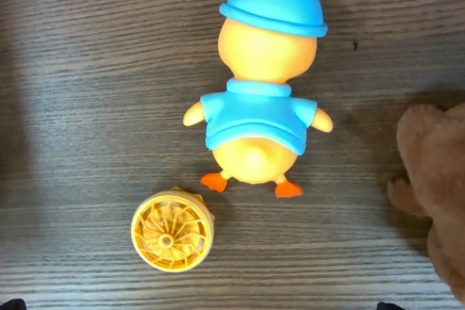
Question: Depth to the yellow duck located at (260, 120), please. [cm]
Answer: 17.0 cm.

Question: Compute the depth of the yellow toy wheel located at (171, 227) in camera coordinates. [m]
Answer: 0.212 m.

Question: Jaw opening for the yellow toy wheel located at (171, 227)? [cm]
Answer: 5.1 cm.

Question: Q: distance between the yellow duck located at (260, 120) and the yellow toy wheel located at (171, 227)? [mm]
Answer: 85 mm.

